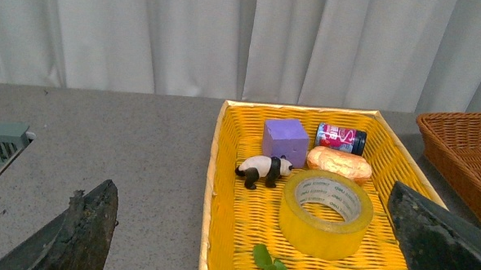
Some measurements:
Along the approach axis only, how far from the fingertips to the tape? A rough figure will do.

Estimated 184 mm.

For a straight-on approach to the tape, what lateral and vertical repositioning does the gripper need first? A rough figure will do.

Roughly 105 mm to the right and 226 mm down.

